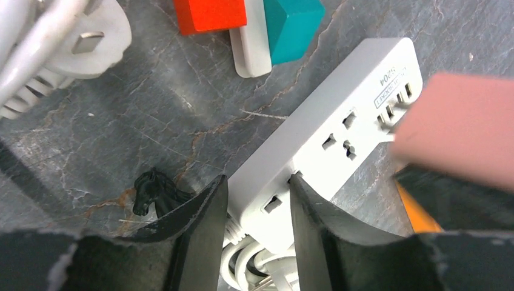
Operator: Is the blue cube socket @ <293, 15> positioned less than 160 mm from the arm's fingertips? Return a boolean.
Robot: True
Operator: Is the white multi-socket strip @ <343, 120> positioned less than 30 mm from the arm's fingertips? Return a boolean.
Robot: False
